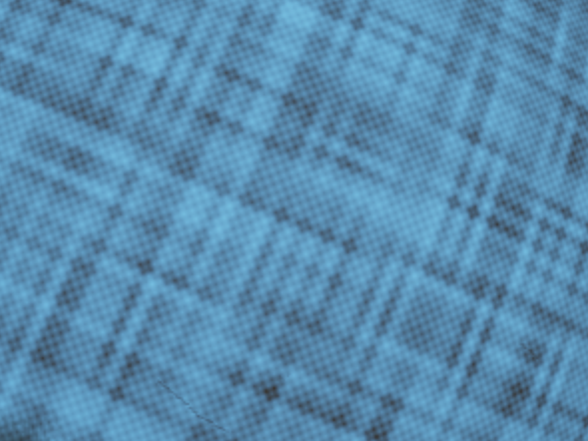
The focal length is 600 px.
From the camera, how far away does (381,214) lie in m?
0.121

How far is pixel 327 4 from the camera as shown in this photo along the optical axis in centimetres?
12.5

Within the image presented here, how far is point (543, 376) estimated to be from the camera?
12.4cm

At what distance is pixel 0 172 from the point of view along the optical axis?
0.110 m

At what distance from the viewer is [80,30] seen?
0.381 ft

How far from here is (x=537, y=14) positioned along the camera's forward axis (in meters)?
0.134

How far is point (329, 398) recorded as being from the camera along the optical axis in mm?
116
